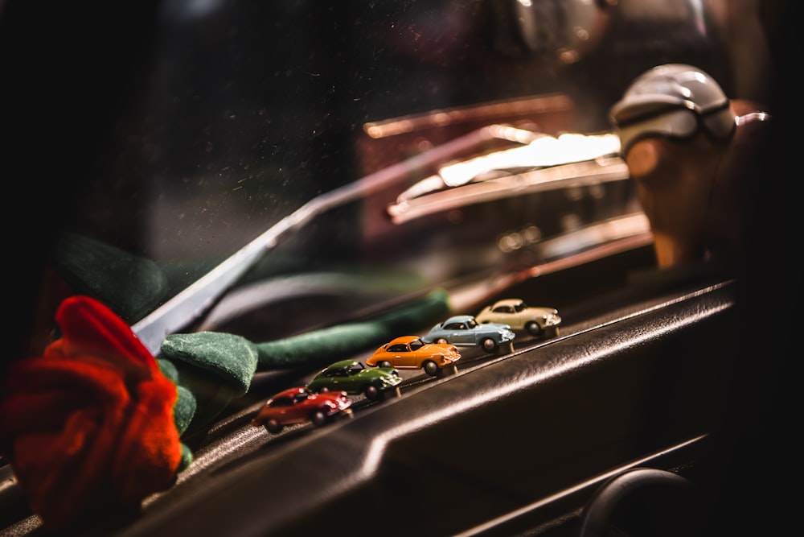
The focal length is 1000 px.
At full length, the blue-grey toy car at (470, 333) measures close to 1.6 inches.
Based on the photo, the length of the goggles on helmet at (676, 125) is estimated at 2.4 inches.
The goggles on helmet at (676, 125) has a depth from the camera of 20.6 inches.
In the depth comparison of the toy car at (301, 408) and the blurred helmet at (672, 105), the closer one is the toy car.
